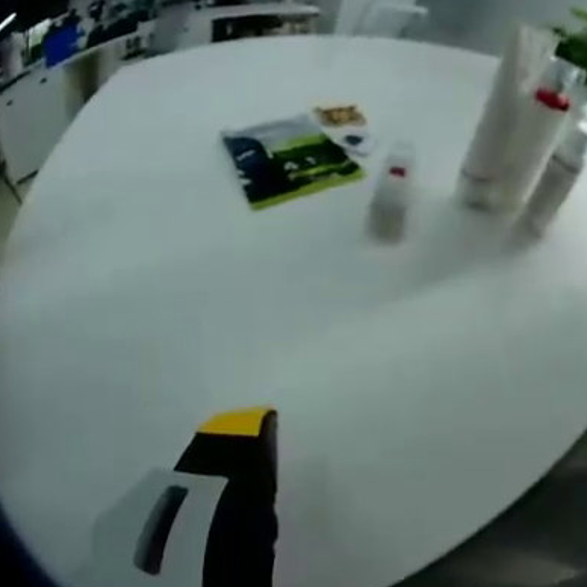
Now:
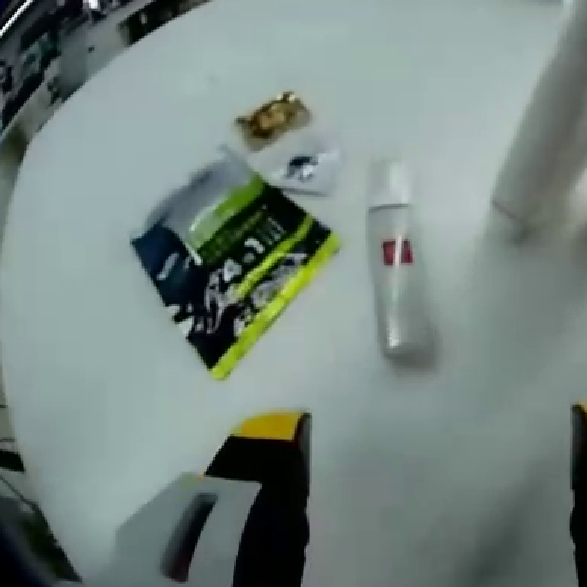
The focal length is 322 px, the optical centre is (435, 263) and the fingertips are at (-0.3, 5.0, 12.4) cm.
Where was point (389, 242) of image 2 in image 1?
[392, 171]
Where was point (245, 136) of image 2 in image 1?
[320, 117]
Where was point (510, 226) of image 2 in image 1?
[469, 185]
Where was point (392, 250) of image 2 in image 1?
[395, 171]
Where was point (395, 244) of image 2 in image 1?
[397, 170]
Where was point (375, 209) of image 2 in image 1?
[392, 156]
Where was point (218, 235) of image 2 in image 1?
[288, 150]
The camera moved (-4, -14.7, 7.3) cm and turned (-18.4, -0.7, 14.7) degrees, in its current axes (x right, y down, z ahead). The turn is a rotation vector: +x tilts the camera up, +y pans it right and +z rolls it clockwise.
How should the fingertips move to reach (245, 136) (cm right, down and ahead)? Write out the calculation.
Same point in image 1: (320, 117)
Lens distortion: large, but it has little effect on this depth
Without the rotation = (320, 117) rotated by (18.4, 0.7, -14.7) degrees = (245, 13)
Parallax in y = 13 - 136 = -123 px
Pixels from centre = 13 - 263 = -250 px
Depth = (focal length * move down - pixels from centre * move ahead) / parallax = (322 * (-14.7) - (-250) * 7.3) / (-123) = (-4733.4 - (-1825)) / (-123) = -2908.4 / (-123) = 23.6 cm
Right of the camera ≈ -17.0 cm
Down from the camera ≈ -11.4 cm
From the fingertips = (right, down, depth) - fingertips = (-17.0, -11.4, 23.6) - (-0.3, 5.0, 12.4) = (-16.7, -16.4, 11.2) cm
Between the fingers? no
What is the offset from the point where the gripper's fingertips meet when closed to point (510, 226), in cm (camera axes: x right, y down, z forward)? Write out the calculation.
Same point in image 1: (469, 185)
Lens distortion: small
Without the rotation = (469, 185) rotated by (18.4, 0.7, -14.7) degrees = (440, 55)
Parallax in y = 55 - 226 = -171 px
Pixels from centre = 55 - 263 = -208 px
Depth = (focal length * move down - pixels from centre * move ahead) / parallax = (322 * (-14.7) - (-208) * 7.3) / (-171) = (-4733.4 - (-1518.4)) / (-171) = -3215 / (-171) = 18.8 cm
Right of the camera = (x - centre x) * depth / focal length = (510 - 435) * 18.8 / 322 = 4.4 cm
Down from the camera = (y - centre y) * depth / focal length = (226 - 263) * 18.8 / 322 = -2.2 cm
From the fingertips = (right, down, depth) - fingertips = (4.4, -2.2, 18.8) - (-0.3, 5.0, 12.4) = (4.7, -7.2, 6.4) cm
Between the fingers? no
